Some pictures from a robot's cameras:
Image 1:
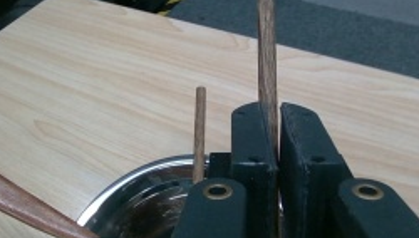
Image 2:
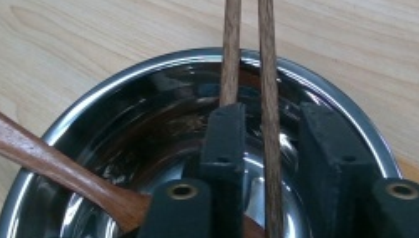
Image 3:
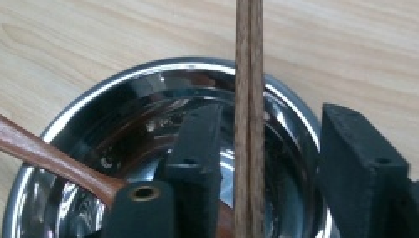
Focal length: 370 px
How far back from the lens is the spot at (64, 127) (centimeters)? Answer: It's roughly 17.1 cm from the lens.
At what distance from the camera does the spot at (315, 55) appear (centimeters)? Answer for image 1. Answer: Estimated at 35.1 cm.
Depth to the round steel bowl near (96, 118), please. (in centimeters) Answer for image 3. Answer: The camera is 17.9 cm from the round steel bowl near (96, 118).
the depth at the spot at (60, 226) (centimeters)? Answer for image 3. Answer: It's 16.0 cm away.
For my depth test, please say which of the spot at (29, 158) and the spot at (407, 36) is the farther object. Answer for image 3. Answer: The spot at (407, 36) lies farther out.
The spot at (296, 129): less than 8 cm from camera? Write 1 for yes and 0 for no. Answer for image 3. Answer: 0
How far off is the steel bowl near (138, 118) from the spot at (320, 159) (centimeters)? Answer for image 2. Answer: ~9.7 cm
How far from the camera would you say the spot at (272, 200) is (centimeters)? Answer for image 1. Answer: 7.9 cm.
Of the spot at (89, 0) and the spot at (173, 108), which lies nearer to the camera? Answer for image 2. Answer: the spot at (173, 108)
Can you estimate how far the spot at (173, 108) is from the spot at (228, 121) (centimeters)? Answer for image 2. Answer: Around 7.0 cm.
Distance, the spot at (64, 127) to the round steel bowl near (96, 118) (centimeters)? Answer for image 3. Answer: It's about 1.5 cm.
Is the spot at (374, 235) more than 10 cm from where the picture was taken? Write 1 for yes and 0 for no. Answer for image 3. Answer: 0
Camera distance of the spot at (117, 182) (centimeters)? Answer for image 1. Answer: Close to 23.1 cm.
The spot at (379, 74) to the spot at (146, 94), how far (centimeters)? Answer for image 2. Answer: 12.4 cm or so.
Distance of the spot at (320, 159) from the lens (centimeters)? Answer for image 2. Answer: Estimated at 8.0 cm.
